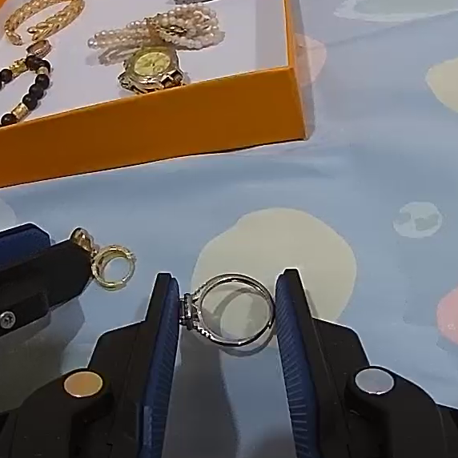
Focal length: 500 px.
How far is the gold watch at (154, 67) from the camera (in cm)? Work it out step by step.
Real size ≈ 2.5 cm
Opposite edges: (121, 73), (179, 63)
Size in the image = √((179 − 121)² + (73 − 63)²) = 59 px
Distance = focal length × real size / size in the image = 500 × 2.5 / 59 = 21.2 cm
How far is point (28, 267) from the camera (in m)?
0.133
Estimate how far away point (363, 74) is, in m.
0.189
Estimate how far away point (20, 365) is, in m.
0.142
